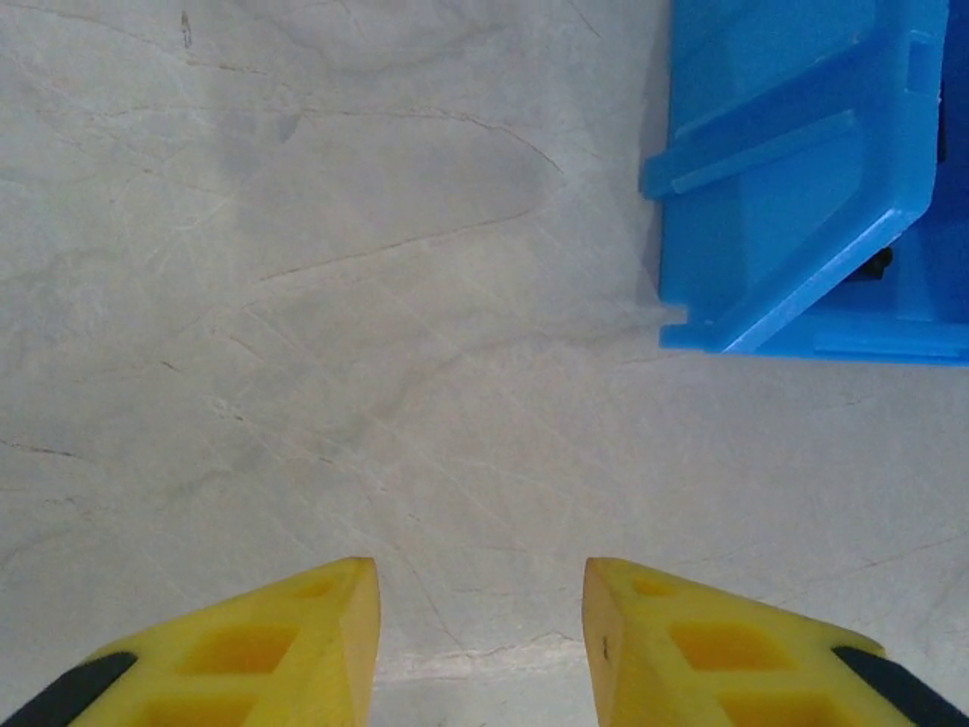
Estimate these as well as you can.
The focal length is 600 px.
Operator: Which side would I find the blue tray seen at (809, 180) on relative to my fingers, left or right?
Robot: right
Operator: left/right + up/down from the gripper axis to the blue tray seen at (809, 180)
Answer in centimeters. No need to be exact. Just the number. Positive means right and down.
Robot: 9, -5
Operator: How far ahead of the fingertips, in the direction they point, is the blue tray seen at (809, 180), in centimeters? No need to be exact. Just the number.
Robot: 9
